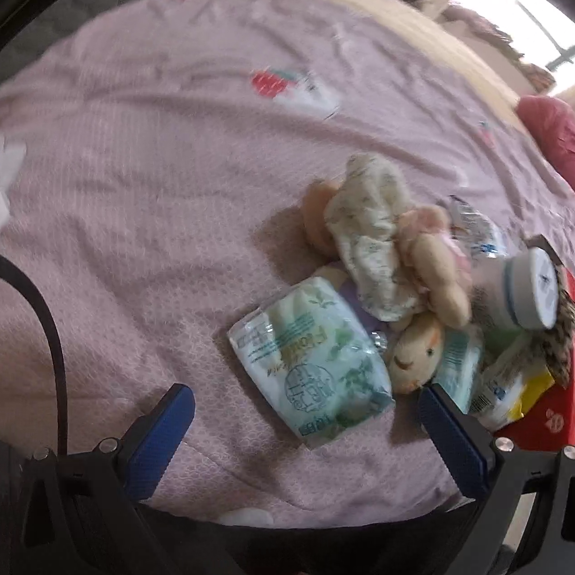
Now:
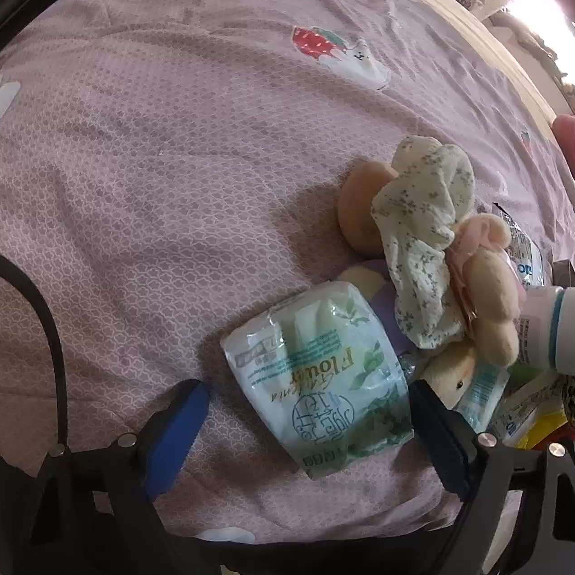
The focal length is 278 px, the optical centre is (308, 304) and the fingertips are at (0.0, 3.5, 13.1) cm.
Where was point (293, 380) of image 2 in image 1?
[283, 357]
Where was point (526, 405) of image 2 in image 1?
[509, 369]
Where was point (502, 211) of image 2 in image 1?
[459, 201]
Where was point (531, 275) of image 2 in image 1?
[495, 253]
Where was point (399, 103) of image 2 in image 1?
[346, 126]
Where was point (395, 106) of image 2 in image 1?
[343, 130]
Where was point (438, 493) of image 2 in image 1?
[443, 467]
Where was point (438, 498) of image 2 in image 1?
[444, 473]
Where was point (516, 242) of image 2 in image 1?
[475, 225]
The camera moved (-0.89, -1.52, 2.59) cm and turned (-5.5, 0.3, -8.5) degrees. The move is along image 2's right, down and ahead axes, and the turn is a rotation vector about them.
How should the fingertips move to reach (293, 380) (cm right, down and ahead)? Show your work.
Match in image 1: (283, 357)
Lens distortion: small
Without the rotation = (283, 357) rotated by (5.5, -0.3, 8.5) degrees = (276, 326)
Parallax in y = 326 - 380 = -54 px
Pixels from centre = 326 - 304 = 22 px
Depth = (focal length * move down - pixels from centre * move ahead) / parallax = (278 * (-1.52) - 22 * 2.59) / (-54) = (-422.56 - 56.98) / (-54) = -479.54 / (-54) = 8.9 cm
Right of the camera = (x - centre x) * depth / focal length = (293 - 308) * 8.9 / 278 = -0.5 cm
Down from the camera = (y - centre y) * depth / focal length = (380 - 304) * 8.9 / 278 = 2.4 cm
Offset = (right, down, depth) - fingertips = (-0.5, 2.4, 8.9) - (0.0, 3.5, 13.1) = (-0.5, -1.1, -4.2) cm
Between the fingers? no
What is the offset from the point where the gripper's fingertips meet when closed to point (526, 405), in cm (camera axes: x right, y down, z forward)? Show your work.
Match in image 1: (509, 369)
Lens distortion: too large to triangulate
Depth ≈ 13.6 cm
Right of the camera ≈ 14.9 cm
Down from the camera ≈ 6.9 cm
Offset = (right, down, depth) - fingertips = (14.9, 6.9, 13.6) - (0.0, 3.5, 13.1) = (14.9, 3.4, 0.5) cm
Between the fingers? no
